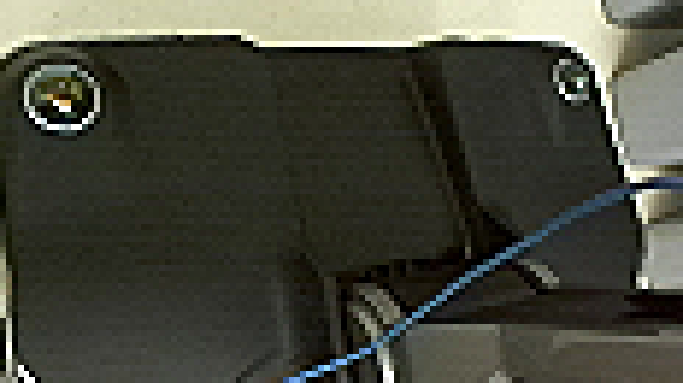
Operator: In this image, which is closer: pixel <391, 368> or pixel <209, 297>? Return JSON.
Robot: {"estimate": "pixel <391, 368>"}
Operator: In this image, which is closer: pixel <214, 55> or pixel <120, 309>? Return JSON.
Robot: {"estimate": "pixel <120, 309>"}
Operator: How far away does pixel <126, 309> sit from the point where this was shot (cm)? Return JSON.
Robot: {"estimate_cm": 40.1}
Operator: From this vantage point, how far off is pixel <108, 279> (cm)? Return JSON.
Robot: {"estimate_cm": 40.3}
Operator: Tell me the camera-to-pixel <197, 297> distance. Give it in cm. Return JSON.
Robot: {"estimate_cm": 41.5}
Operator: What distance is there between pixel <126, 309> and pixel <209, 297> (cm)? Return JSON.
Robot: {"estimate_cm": 6.1}
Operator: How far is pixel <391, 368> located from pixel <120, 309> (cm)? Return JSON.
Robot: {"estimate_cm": 20.7}
